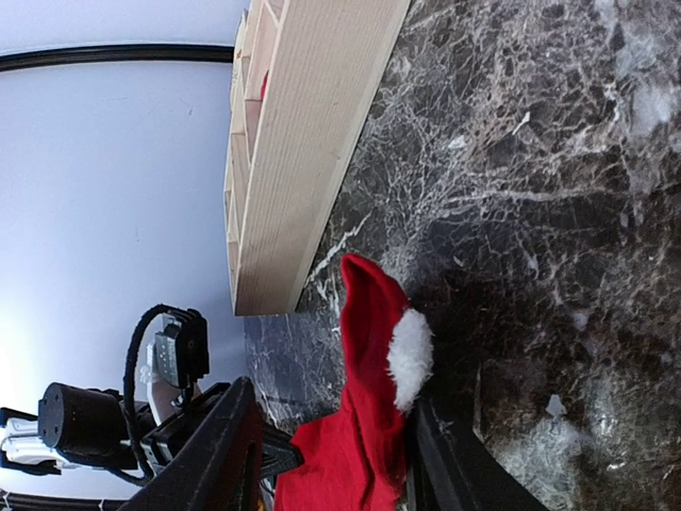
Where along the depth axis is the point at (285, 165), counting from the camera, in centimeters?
It's roughly 19.1 centimeters from the lens.

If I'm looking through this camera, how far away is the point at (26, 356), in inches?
About 21.6 inches from the camera.

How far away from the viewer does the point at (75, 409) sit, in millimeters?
It's roughly 217 millimeters from the lens.

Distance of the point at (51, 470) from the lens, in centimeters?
36.5 centimeters from the camera.

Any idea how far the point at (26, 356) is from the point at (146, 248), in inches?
Close to 14.1 inches.

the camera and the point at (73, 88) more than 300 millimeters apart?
Yes.

